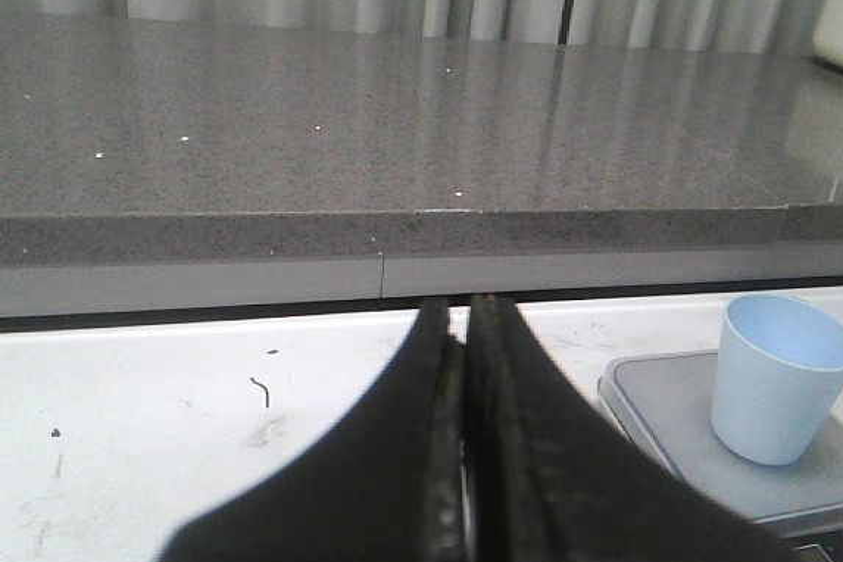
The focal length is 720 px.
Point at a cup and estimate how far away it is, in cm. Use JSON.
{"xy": [776, 417], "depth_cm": 41.9}
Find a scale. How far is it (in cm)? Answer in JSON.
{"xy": [829, 502], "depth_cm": 41.9}
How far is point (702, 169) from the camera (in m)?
0.738
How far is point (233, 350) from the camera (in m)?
0.548
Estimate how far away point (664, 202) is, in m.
0.651
